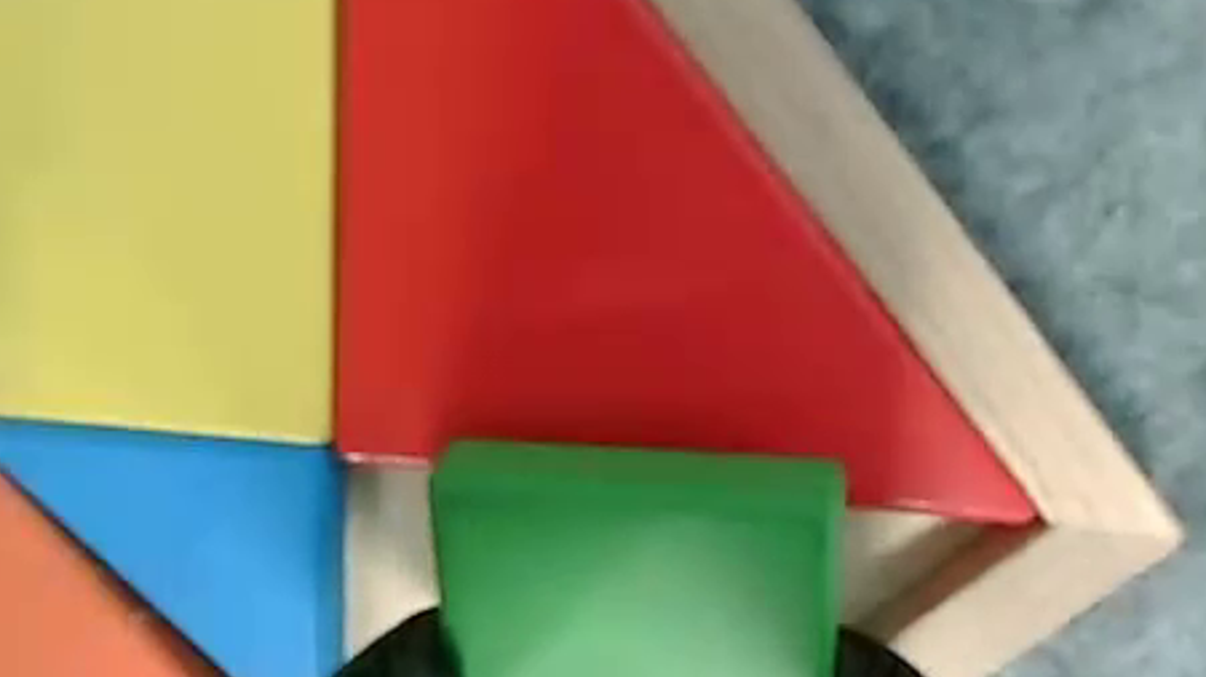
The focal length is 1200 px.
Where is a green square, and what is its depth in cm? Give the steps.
Location: (637, 627)
Edges: (441, 624), (834, 646)
Size in the image = sqrt((834 - 441)^2 + (646 - 624)^2) = 394 px
True size ≈ 3.6 cm
Depth = focal length * true size / size in the image = 1200 * 3.6 / 394 = 11.0 cm
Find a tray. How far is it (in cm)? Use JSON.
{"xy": [942, 301], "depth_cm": 11.2}
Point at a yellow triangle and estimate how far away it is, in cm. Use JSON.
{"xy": [110, 140], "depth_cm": 10.5}
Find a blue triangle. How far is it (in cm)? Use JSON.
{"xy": [191, 541], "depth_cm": 11.8}
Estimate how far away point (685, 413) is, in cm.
11.3
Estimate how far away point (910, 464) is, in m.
0.12
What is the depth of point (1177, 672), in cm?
13.4
